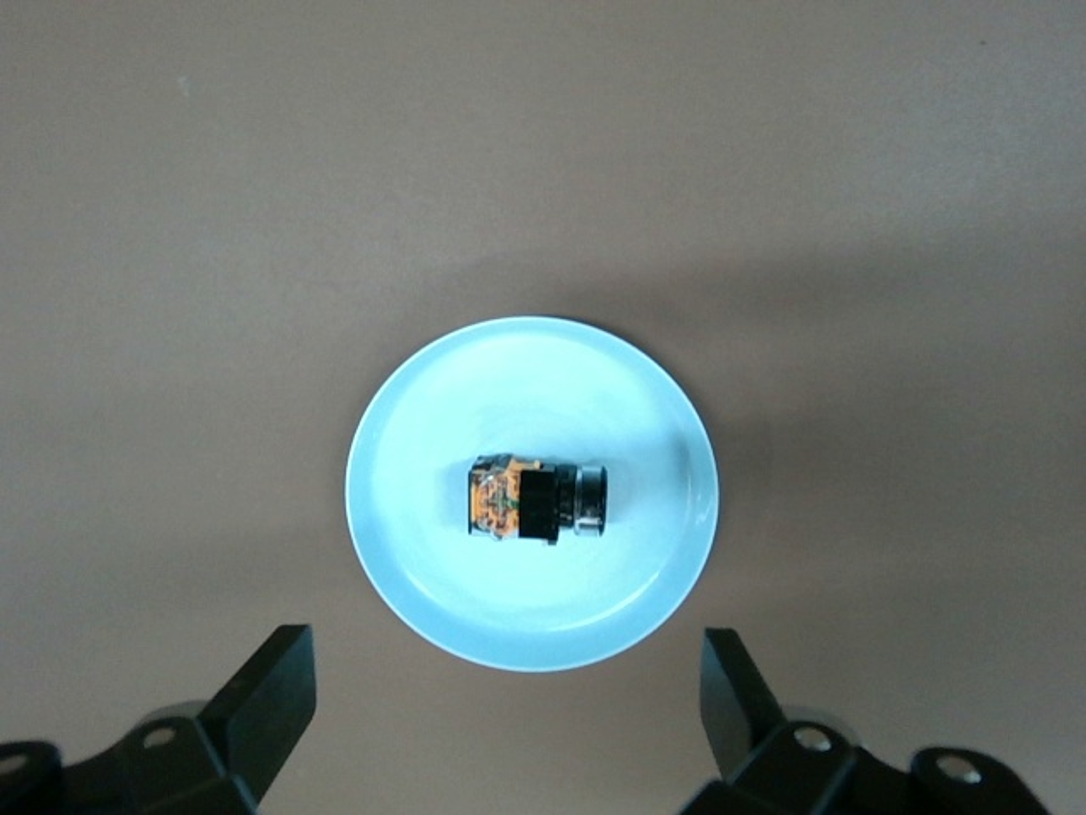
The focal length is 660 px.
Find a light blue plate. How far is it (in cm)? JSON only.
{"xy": [545, 389], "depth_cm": 33.0}
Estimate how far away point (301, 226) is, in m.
0.322
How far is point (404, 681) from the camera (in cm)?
37.4
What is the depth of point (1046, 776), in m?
0.370
